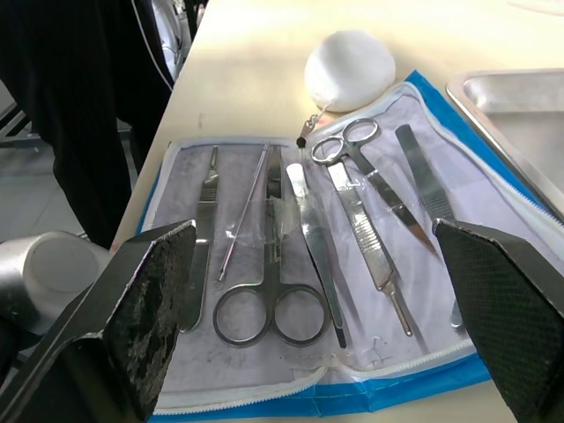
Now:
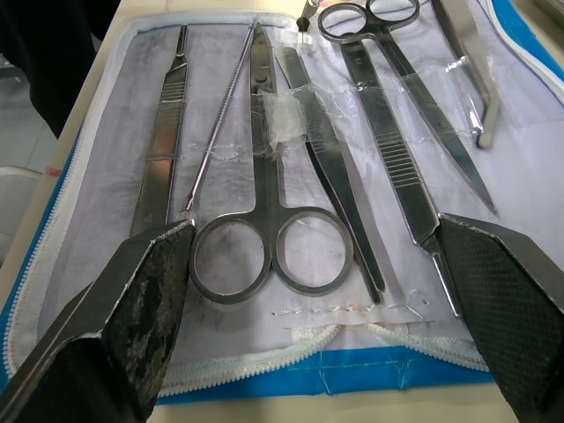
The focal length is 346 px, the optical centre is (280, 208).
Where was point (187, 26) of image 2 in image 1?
[217, 147]
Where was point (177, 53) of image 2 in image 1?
[210, 166]
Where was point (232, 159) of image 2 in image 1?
[250, 246]
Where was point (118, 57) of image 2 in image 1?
[167, 166]
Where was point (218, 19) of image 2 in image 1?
[240, 142]
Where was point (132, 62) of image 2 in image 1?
[178, 170]
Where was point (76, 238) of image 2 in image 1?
hidden
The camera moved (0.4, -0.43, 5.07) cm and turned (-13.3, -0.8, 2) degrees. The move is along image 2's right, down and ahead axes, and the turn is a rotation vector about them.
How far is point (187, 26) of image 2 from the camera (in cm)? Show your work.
In image 1: (217, 147)
Lens distortion: small
With the camera's turn undone = (217, 147) rotated by (13.3, 0.8, -2) degrees = (214, 62)
Disparity in y = 62 - 26 = 36 px
Pixels from centre = 62 - 208 = -146 px
Depth = (focal length * move down - pixels from centre * move ahead) / disparity = (346 * (-0.43) - (-146) * 5.07) / 36 = (-148.78 - (-740.22)) / 36 = 591.44 / 36 = 16.4 cm
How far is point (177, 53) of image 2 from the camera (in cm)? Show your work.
In image 1: (210, 166)
Lens distortion: small
With the camera's turn undone = (210, 166) rotated by (13.3, 0.8, -2) degrees = (208, 83)
Disparity in x = 208 - 177 = 31 px
Pixels from centre = 208 - 280 = -72 px
Depth = (focal length * move right - pixels from centre * move ahead) / disparity = (346 * 0.4 - (-72) * 5.07) / 31 = (138.4 - (-365.04)) / 31 = 503.44 / 31 = 16.2 cm
